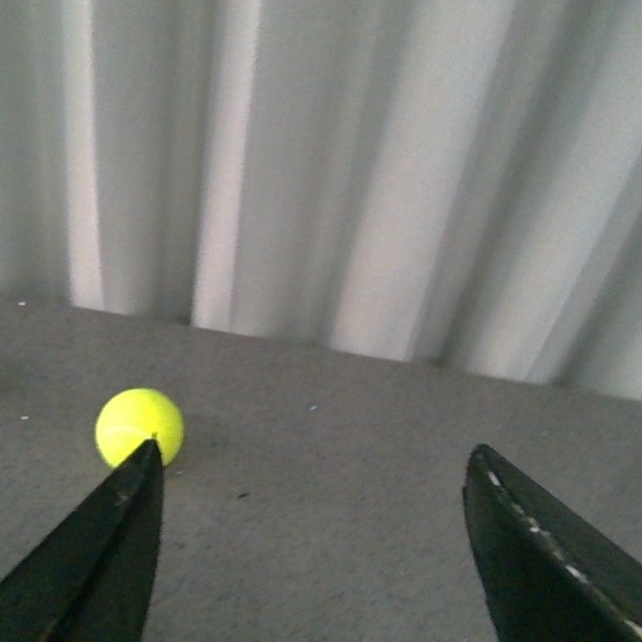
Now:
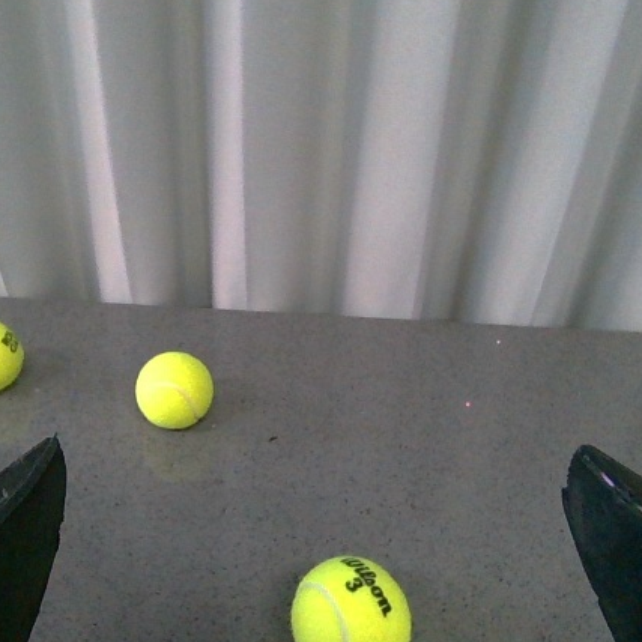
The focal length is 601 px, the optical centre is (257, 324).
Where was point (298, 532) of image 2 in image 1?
[261, 619]
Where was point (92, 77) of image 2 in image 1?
[82, 63]
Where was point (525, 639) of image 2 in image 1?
out of view
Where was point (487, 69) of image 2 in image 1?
[520, 109]
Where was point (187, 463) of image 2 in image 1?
hidden
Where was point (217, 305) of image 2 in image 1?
[196, 323]
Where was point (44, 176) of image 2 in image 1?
[19, 162]
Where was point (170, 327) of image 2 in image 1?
[143, 344]
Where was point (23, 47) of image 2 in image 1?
[7, 16]
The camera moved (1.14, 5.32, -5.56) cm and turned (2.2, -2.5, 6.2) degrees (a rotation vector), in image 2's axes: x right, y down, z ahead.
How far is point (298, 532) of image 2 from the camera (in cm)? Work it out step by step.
In image 1: (261, 619)
Lens distortion: small
With the camera's turn undone = (261, 619) rotated by (-2.2, 2.5, -6.2) degrees = (321, 645)
Disparity in y = 645 - 532 = 113 px
Pixels from centre = 645 - 324 = 321 px
Depth = (focal length * move down - pixels from centre * move ahead) / disparity = (601 * 5.32 - 321 * (-5.56)) / 113 = (3197.32 - (-1784.76)) / 113 = 4982.08 / 113 = 44.1 cm
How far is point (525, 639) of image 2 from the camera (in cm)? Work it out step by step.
In image 1: out of view, so can't triangulate
Depth ≈ 36.7 cm
